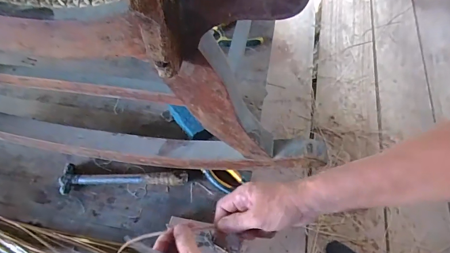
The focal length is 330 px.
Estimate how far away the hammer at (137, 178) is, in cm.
62.2
